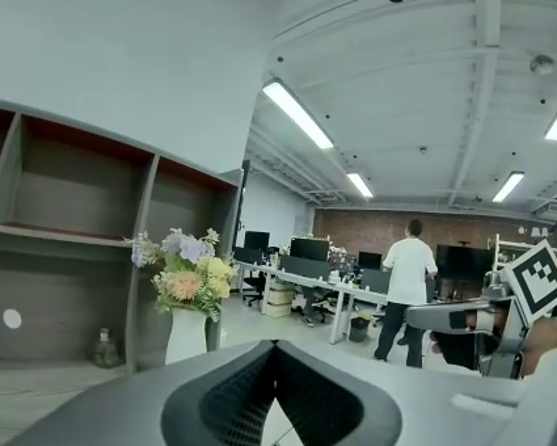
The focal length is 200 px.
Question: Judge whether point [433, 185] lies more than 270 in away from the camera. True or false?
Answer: False.

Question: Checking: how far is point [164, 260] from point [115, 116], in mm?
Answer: I get 411 mm.

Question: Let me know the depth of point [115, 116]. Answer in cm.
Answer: 40.3 cm, roughly.

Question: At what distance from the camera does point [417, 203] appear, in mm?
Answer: The camera is 4352 mm from point [417, 203].

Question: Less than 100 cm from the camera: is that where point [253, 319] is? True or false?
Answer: False.

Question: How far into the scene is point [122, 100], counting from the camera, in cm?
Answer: Close to 40.9 cm.

